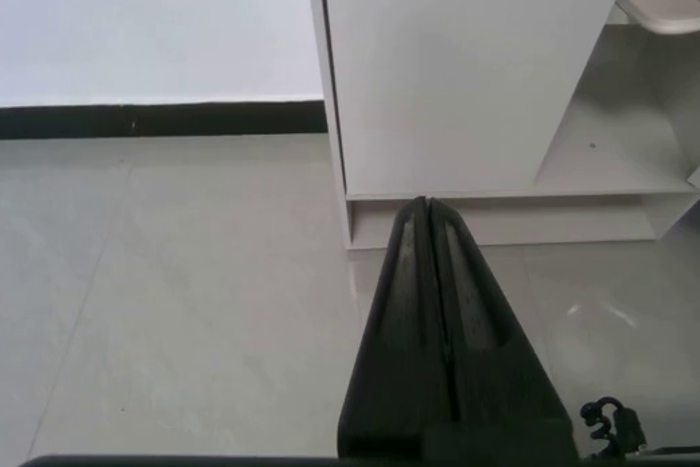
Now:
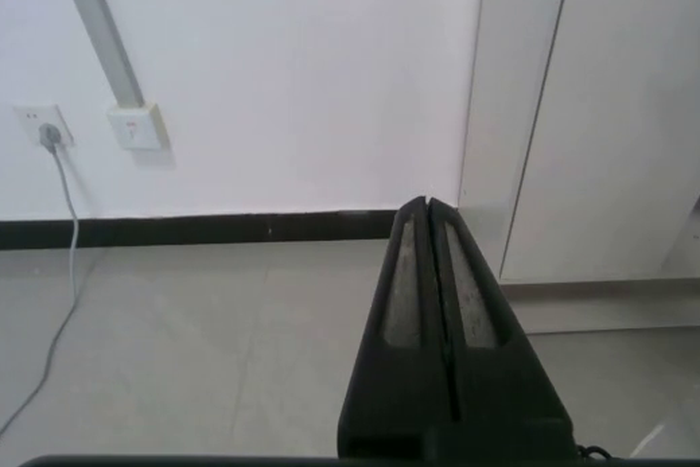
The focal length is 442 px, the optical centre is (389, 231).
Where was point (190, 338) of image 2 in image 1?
[34, 244]
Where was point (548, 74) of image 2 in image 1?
out of view
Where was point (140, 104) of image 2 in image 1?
out of view
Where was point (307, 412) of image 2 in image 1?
[146, 324]
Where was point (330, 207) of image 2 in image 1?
[194, 99]
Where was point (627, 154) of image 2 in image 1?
[461, 42]
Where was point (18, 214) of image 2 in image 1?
out of view
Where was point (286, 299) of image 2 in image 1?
[144, 203]
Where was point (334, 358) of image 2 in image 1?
[185, 268]
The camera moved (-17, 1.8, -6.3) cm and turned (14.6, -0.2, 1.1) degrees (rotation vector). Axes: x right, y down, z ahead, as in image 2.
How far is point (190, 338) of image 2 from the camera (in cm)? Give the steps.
Same point in image 1: (34, 244)
Lens distortion: small
With the camera's turn undone = (34, 244) rotated by (-14.6, 0.2, -1.1) degrees = (23, 367)
Parallax in x = 23 - 190 = -167 px
Pixels from centre = 23 - 389 = -366 px
Depth = (focal length * move right - pixels from centre * move ahead) / parallax = (442 * (-17) - (-366) * (-6.3)) / (-167) = (-7514 - 2305.8) / (-167) = -9819.8 / (-167) = 58.8 cm
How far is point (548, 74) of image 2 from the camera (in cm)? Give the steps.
Same point in image 1: out of view, so can't triangulate
Depth ≈ 34.8 cm
